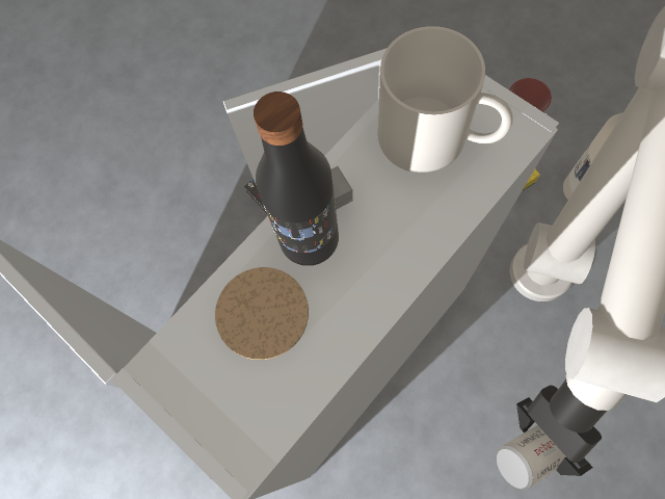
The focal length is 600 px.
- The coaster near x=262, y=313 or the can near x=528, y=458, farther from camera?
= can
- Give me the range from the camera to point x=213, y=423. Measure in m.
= 0.54
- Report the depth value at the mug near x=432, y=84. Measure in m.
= 0.62
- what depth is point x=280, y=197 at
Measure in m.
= 0.45
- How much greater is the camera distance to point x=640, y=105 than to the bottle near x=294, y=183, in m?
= 0.30
